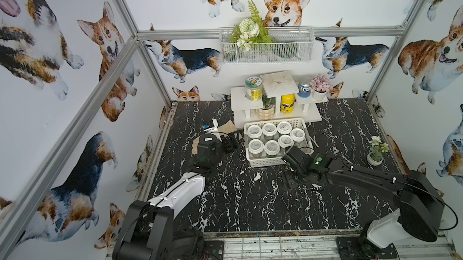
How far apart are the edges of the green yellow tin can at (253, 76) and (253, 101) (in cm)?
11.6
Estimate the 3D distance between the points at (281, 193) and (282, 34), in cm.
68.8
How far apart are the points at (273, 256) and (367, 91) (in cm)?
100.7
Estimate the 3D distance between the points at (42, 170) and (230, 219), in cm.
58.2
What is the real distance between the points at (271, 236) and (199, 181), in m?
0.402
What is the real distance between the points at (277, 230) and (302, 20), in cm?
87.5
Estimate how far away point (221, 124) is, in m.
1.125
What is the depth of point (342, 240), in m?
0.770
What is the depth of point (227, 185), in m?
0.915
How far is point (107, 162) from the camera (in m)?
0.753
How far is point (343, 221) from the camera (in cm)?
82.1
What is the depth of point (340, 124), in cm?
112.6
